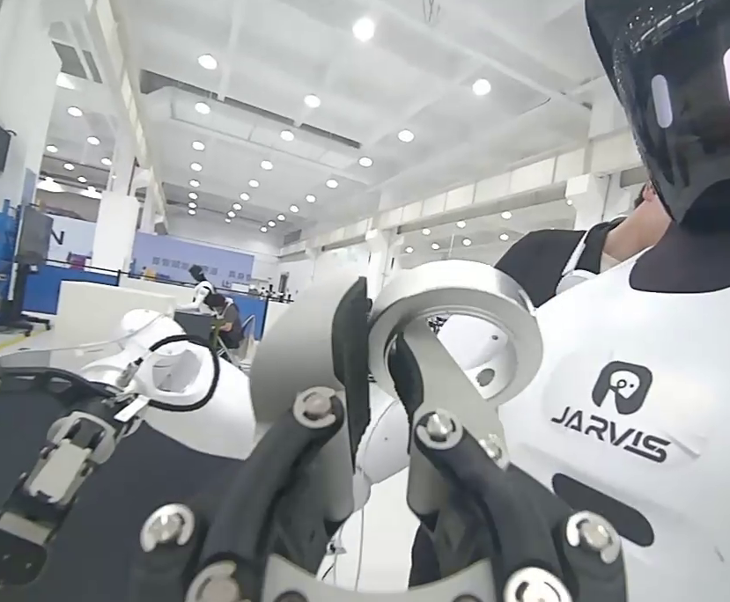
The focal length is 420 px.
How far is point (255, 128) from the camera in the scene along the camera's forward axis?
297.80 inches

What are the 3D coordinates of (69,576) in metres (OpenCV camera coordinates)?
(-0.757, 0.701, 1.013)

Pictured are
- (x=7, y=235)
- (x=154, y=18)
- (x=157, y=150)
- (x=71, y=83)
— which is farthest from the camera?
(x=157, y=150)

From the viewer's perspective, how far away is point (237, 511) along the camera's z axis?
0.231ft

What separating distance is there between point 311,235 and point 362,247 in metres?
1.011

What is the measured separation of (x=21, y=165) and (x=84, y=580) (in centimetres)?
577.9

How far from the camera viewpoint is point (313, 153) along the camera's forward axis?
7.978 m

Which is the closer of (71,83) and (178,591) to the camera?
(178,591)

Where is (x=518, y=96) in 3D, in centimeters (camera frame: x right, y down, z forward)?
(210.6, -281.9, 577.5)

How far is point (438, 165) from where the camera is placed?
24.584ft

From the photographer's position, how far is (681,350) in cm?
22.8

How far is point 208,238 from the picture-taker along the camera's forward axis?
7656mm

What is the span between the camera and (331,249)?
7928mm

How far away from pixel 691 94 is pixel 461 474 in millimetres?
335

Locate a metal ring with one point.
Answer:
(462, 289)

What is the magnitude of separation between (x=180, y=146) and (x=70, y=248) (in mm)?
2604

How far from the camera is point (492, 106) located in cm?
601.9

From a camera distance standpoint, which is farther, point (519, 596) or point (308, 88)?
point (308, 88)
